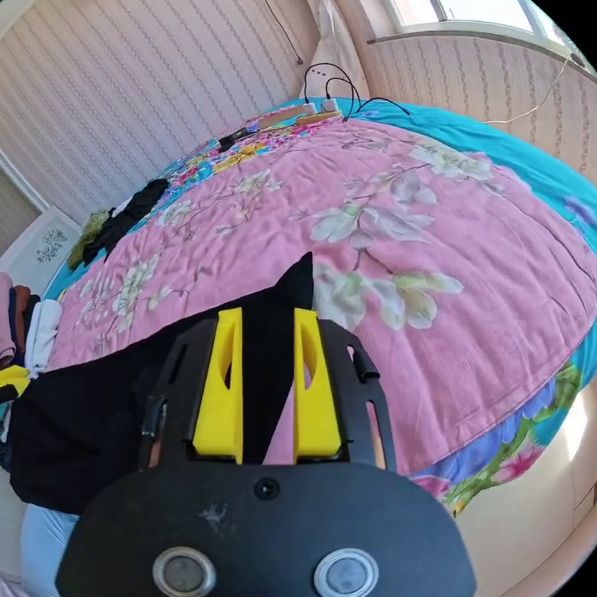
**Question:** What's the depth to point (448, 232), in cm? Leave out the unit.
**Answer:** 18.2

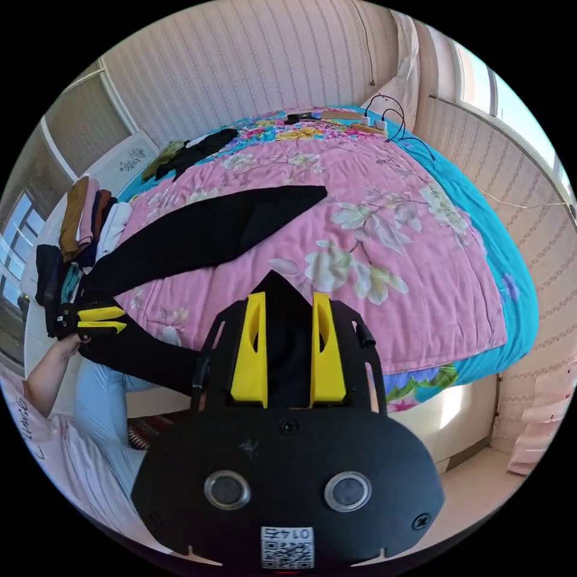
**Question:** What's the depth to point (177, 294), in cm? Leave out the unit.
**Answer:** 23.7

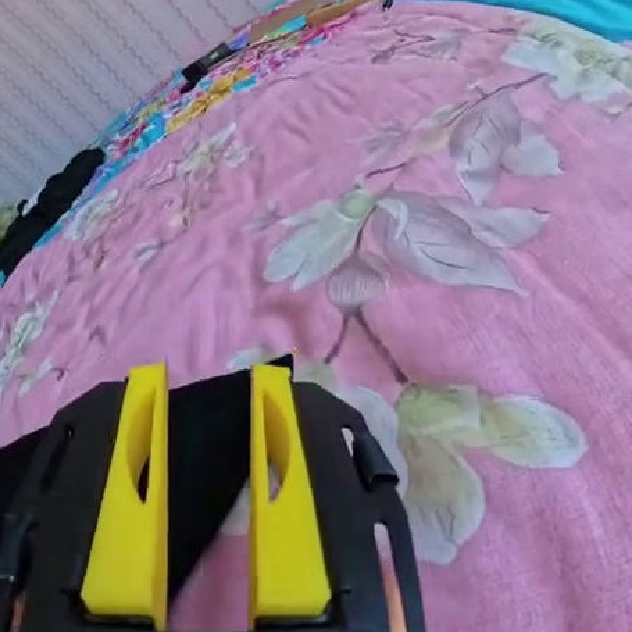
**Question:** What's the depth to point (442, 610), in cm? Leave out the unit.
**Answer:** 7.6

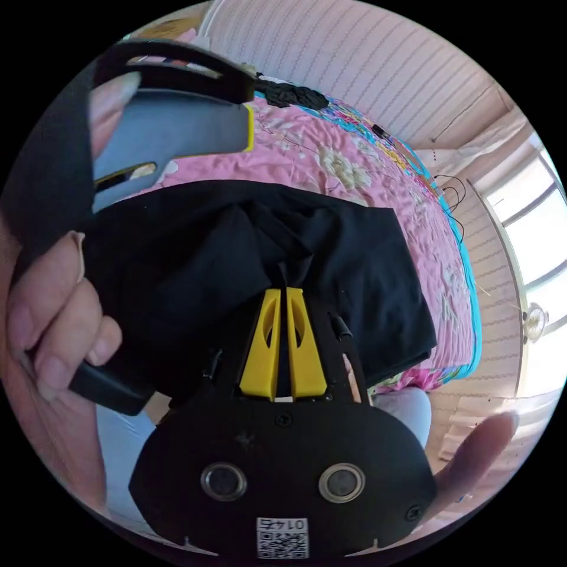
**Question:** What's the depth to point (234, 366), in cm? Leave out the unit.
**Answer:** 6.4

